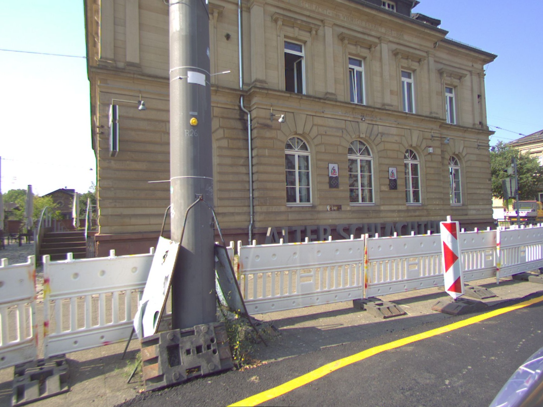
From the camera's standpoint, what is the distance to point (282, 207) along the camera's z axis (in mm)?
12782

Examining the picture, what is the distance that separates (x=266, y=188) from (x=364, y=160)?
6.00 metres

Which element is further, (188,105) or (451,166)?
(451,166)

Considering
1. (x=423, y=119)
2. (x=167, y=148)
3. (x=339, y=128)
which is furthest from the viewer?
(x=423, y=119)

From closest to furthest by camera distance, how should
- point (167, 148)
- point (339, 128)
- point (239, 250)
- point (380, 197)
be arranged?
point (167, 148)
point (239, 250)
point (339, 128)
point (380, 197)

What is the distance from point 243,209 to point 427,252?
769cm

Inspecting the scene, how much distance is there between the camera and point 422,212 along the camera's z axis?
53.8ft

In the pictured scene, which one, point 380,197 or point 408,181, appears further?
point 408,181

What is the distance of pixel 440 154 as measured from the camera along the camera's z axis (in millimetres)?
17258

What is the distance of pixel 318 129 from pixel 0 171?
42268 millimetres

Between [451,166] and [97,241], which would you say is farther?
[451,166]

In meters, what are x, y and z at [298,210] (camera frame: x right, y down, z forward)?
(1.03, 0.28, 13.09)

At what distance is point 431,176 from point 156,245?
43.7ft

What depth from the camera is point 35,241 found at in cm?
930

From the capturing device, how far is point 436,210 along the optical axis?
16.9m

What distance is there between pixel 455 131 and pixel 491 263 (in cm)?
1390

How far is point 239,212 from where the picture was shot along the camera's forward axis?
40.9ft

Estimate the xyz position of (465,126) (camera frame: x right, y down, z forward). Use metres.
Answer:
(10.67, -4.10, 18.87)

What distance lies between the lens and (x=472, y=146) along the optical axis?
1940 centimetres

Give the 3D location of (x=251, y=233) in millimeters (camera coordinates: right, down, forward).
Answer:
(-725, 1066, 12363)

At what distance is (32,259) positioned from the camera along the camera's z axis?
924cm

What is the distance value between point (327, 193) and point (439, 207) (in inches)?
273

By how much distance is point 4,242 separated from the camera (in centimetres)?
2312
